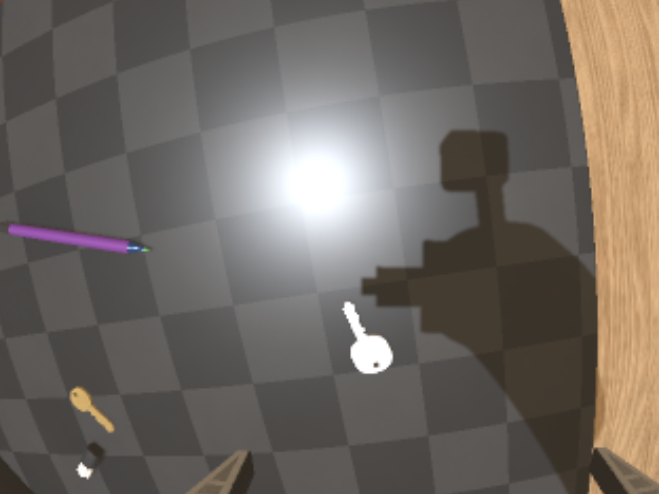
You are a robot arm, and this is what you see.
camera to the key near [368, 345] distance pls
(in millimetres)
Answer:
270 mm, roughly.
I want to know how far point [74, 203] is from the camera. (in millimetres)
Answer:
It's about 283 mm away.
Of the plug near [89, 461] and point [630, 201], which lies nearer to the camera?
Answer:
The plug near [89, 461] is closest.
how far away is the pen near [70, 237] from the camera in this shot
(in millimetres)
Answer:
Roughly 278 mm from the viewpoint.
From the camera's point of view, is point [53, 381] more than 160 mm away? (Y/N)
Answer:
Y
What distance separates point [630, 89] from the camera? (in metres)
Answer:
Its depth is about 0.852 m.
